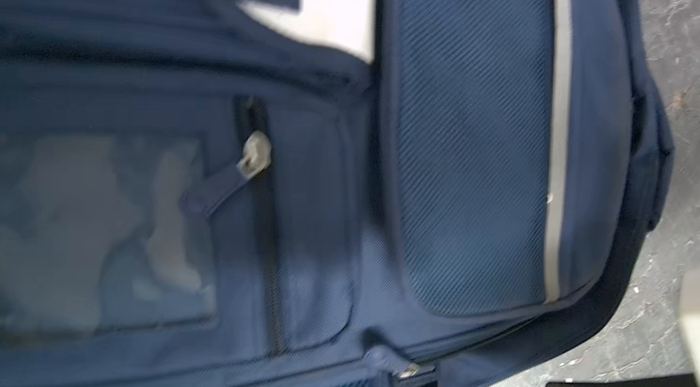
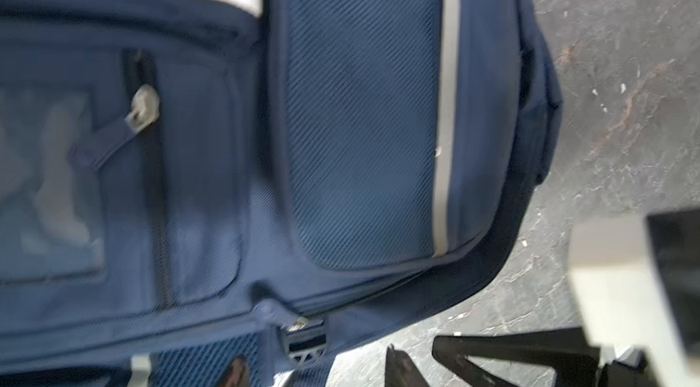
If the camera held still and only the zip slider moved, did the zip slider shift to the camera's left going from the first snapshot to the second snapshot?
Yes.
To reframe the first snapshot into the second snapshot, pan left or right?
Right.
